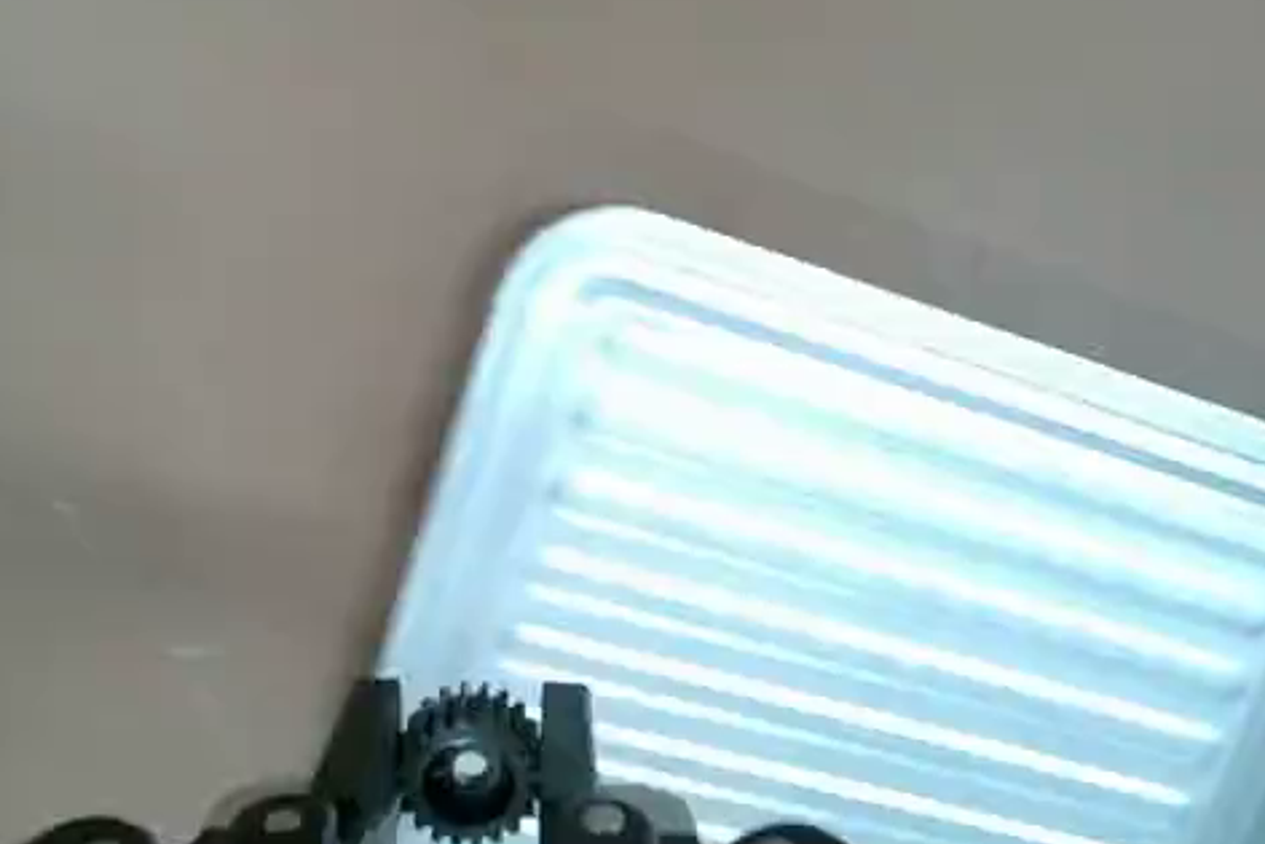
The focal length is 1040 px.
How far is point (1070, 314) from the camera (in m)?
0.260
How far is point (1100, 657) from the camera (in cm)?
27.4
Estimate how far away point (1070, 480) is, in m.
0.263
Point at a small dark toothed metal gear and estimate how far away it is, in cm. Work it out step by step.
Position in the image: (467, 748)
Opposite edges: (465, 843), (474, 690)
Size in pixels = √((474 − 465)² + (843 − 690)²) = 153 px
Physical size ≈ 2.1 cm
Distance = focal length × physical size / size in pixels = 1040 × 2.1 / 153 = 14.3 cm
